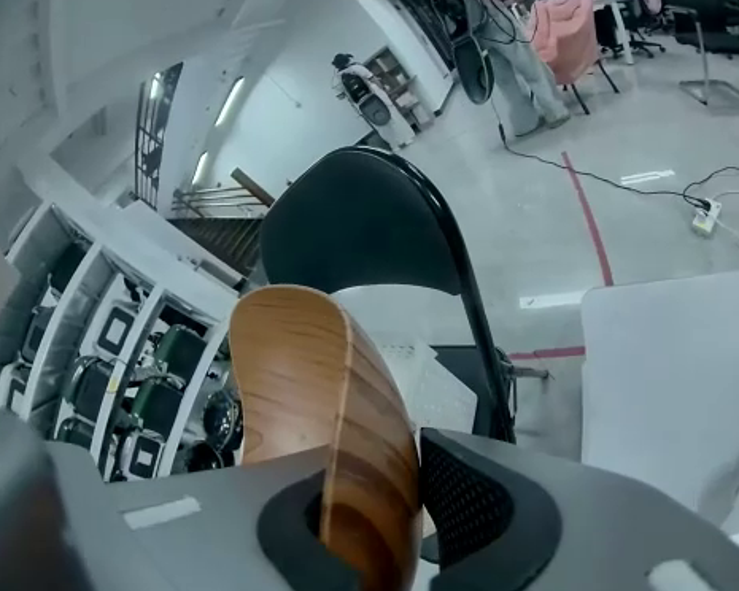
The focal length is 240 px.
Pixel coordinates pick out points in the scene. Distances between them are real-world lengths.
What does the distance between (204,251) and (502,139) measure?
151.12 inches

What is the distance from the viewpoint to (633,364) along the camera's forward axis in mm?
187

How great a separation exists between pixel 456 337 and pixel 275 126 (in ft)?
16.724

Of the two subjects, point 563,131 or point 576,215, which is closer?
point 576,215

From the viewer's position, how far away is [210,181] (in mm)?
5629

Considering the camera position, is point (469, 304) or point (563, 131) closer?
point (469, 304)

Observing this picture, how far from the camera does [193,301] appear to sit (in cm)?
155.1

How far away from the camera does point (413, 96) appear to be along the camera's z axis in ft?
8.953

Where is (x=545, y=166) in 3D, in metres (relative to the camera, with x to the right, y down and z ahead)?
(0.974, -0.774, 1.061)

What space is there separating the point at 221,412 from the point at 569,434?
5.738 feet

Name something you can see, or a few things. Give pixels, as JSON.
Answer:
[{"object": "bowl", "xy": [326, 388]}]

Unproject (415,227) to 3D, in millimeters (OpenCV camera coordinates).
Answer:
(45, -69, 235)

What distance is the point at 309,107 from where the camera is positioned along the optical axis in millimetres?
3603

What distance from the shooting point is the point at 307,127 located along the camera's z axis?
3.945 meters

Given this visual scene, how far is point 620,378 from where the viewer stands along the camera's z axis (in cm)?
19.3

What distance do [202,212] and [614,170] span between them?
21.746 ft

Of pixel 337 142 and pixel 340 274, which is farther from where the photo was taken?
pixel 337 142

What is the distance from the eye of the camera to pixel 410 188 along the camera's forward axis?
0.712 feet
